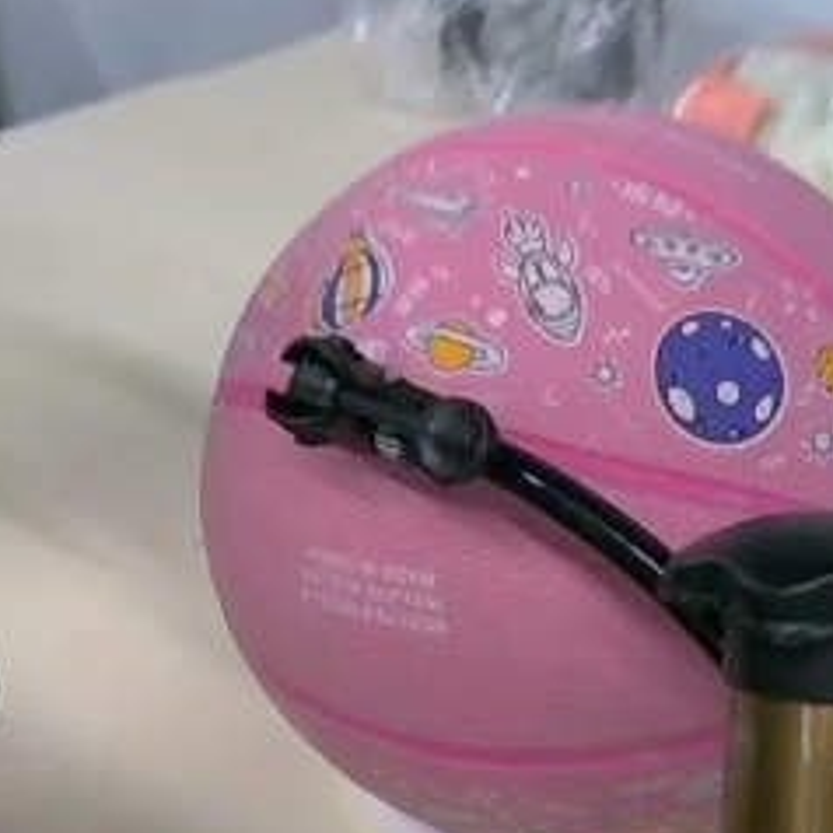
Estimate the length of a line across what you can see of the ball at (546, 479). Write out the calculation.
True span: about 15.9 cm
Edge pixels: (330, 758), (785, 172)
Span in the image = sqrt((785 - 330)^2 + (758 - 172)^2) = 742 px
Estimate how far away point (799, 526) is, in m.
0.192
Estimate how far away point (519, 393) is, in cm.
25.5
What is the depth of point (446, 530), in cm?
26.1
